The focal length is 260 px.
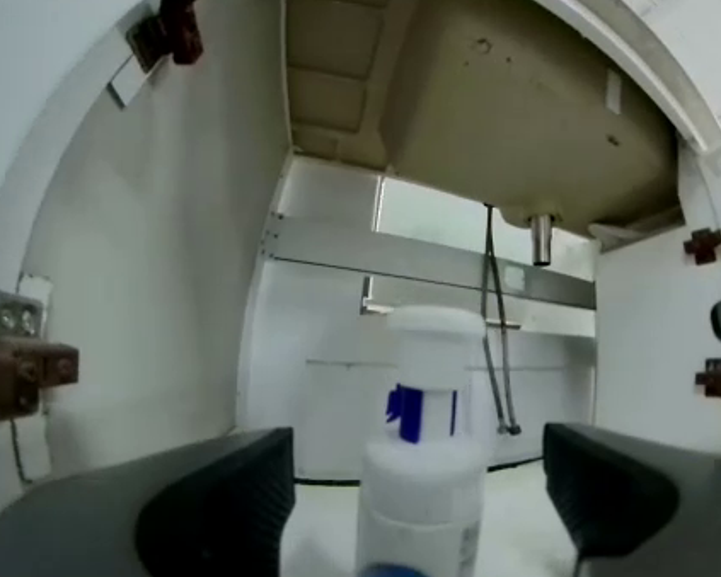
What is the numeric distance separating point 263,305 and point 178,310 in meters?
0.260

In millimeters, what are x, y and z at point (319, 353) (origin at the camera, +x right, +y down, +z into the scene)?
(-80, 123, 491)

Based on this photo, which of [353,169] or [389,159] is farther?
[353,169]

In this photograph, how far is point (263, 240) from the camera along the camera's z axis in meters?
0.464

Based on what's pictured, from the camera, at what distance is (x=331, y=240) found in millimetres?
498

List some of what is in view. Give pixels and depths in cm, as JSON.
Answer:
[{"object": "beige sink basin", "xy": [534, 104], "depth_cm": 21.9}]

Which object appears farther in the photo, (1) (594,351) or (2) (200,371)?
(1) (594,351)

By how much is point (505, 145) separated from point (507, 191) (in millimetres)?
100

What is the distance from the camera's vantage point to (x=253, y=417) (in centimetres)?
45.4

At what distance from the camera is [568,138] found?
9.44 inches

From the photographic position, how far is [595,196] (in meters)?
0.311

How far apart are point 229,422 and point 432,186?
0.512 metres

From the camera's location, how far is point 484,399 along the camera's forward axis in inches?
19.44

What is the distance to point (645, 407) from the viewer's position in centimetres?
21.5

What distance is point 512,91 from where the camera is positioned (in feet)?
0.706

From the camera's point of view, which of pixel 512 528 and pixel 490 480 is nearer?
pixel 512 528

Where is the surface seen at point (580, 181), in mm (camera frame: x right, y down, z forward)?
(331, -177, 293)

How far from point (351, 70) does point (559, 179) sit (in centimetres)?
35.8
